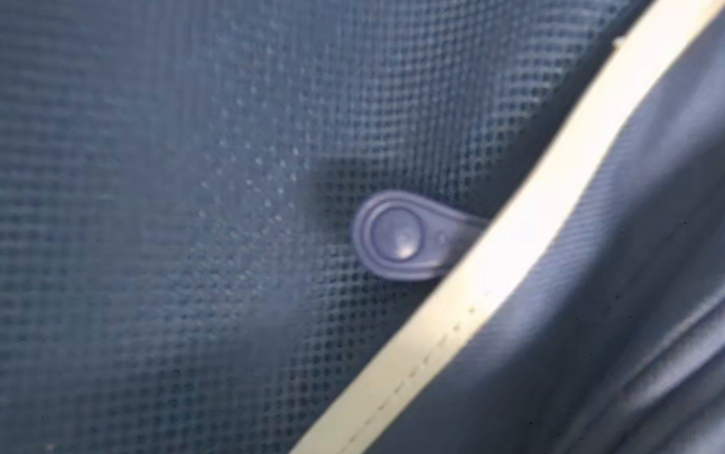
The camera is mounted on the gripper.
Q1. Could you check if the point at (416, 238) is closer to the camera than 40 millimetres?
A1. no

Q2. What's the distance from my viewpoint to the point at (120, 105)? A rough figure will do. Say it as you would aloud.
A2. eighty-four millimetres

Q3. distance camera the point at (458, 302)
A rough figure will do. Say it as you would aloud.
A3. seventy-five millimetres

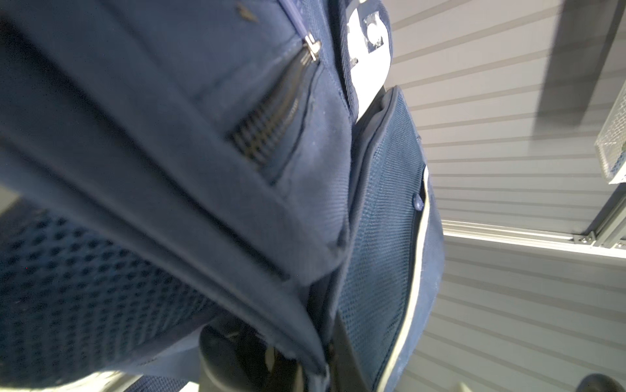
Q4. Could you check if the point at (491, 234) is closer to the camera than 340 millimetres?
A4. no

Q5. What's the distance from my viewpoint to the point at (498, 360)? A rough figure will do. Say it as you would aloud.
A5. five hundred fifty-seven millimetres

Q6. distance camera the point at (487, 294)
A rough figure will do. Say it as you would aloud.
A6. six hundred forty-one millimetres

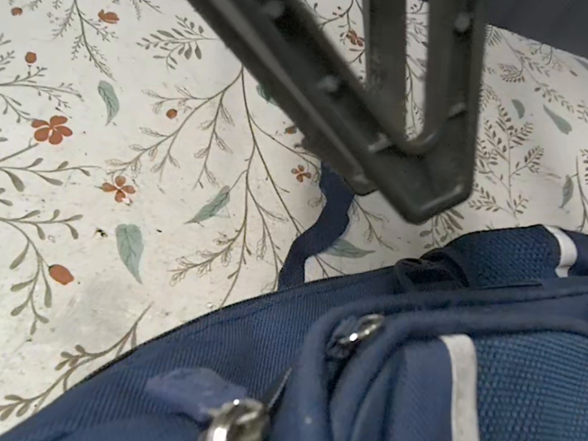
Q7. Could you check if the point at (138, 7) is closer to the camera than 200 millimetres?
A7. no

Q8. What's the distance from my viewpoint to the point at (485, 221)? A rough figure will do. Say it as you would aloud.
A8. three hundred fifty-eight millimetres

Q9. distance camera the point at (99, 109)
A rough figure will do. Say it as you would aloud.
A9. three hundred sixteen millimetres

